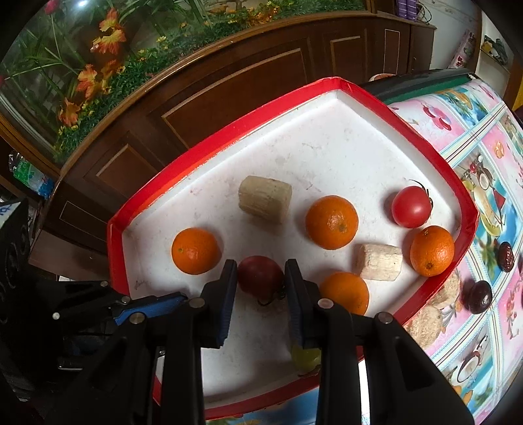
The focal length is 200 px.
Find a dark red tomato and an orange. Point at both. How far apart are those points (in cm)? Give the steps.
Dark red tomato: at (260, 276), depth ≈ 11.0 cm
Orange: at (195, 250), depth ≈ 12.6 cm
Gap across the image ≈ 4.4 cm
Depth gap = 12.6 - 11.0 = 1.6 cm
Straight-line distance = √(gap across the image² + depth gap²) = √(4.4² + 1.6²) = 4.7 cm
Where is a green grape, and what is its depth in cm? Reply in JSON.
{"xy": [306, 358], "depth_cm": 9.2}
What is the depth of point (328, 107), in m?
0.183
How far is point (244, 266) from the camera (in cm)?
11.6
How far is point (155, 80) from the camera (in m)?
0.516
